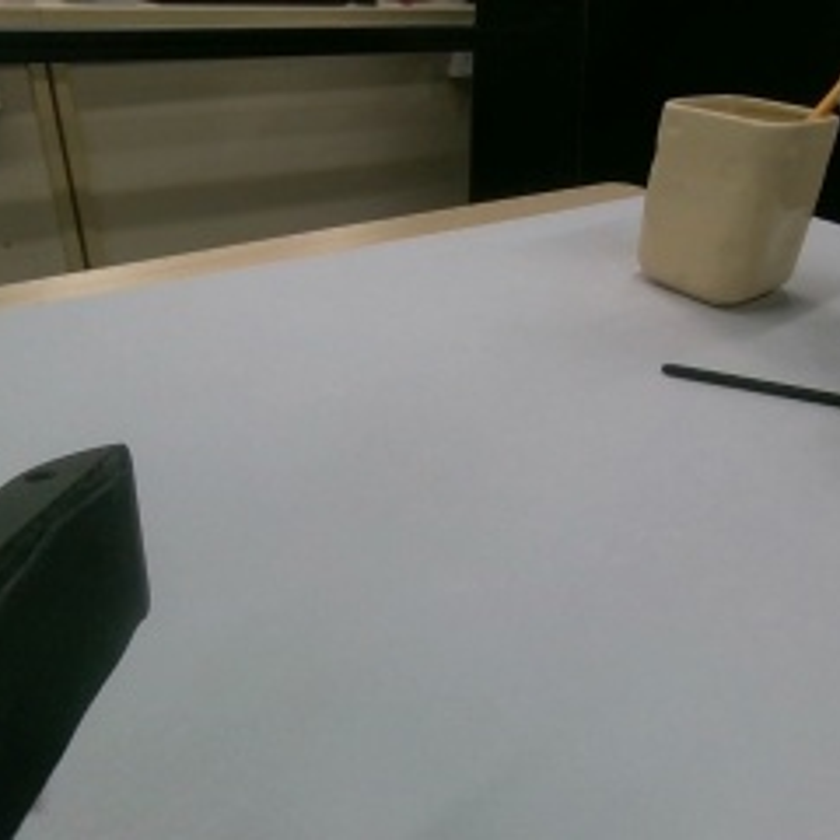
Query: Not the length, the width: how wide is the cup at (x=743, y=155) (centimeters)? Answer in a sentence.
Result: Measured across, the cup at (x=743, y=155) comes to 9.7 cm.
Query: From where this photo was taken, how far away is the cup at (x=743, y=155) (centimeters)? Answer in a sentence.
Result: From the lens, the cup at (x=743, y=155) is about 42.3 cm away.
